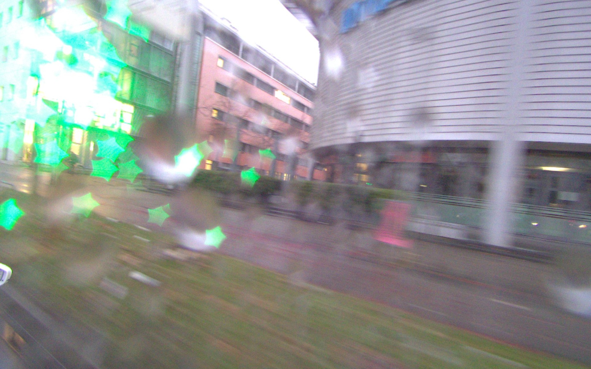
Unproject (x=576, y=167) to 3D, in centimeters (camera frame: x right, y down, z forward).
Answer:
(1065, -94, 1154)

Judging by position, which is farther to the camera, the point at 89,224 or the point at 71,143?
the point at 89,224

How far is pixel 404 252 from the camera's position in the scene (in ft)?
19.4

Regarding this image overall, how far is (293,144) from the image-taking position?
643 inches

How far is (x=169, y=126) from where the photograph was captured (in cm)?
3684

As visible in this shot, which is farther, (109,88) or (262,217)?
(262,217)

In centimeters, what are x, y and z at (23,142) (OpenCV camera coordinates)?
(-2304, -405, 2562)

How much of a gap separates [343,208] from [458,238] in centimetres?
402

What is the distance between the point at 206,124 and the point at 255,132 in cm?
1085

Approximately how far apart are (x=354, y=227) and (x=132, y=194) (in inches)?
434

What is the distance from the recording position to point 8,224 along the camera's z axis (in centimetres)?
529

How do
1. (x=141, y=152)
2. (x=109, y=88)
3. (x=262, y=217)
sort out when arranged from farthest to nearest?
1. (x=141, y=152)
2. (x=262, y=217)
3. (x=109, y=88)

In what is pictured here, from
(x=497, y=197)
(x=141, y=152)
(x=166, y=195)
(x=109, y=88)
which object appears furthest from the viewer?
(x=141, y=152)

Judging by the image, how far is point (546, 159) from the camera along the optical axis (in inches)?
470

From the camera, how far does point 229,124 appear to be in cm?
4471

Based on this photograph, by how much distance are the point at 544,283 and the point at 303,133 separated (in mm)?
58054

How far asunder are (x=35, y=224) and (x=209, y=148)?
1485 inches

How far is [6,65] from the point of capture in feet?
89.3

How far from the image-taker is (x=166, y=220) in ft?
28.0

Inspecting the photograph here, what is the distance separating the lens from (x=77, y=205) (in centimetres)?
947

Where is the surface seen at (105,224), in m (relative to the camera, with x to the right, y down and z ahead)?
(-4.17, 0.66, 6.63)

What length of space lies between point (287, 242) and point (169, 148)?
111 feet

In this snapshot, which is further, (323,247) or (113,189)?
(113,189)
